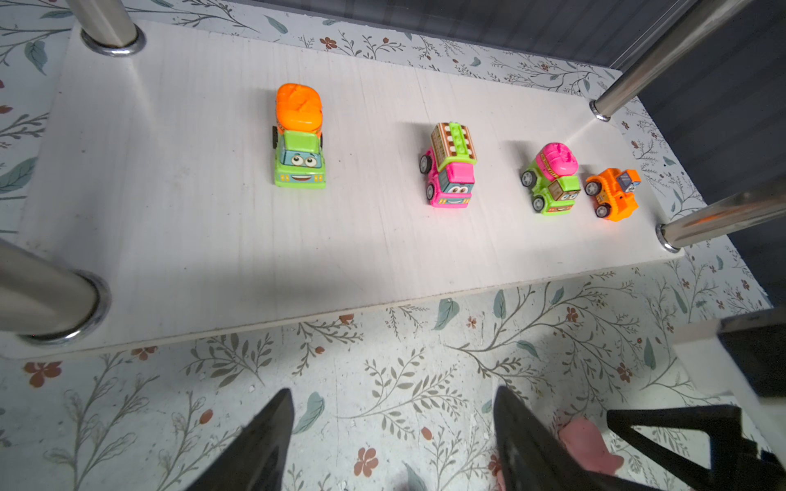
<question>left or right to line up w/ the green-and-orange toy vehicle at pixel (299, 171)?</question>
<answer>left</answer>
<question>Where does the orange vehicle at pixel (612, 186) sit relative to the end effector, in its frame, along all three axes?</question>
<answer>20.1 cm right / 2.0 cm up / 18.2 cm forward</answer>
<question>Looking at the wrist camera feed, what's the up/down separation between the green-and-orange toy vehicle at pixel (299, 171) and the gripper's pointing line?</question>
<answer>5.2 cm up</answer>
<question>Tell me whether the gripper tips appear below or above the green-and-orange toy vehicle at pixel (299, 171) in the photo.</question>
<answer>below</answer>
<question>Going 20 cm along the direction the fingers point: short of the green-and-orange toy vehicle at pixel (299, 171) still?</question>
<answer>no</answer>
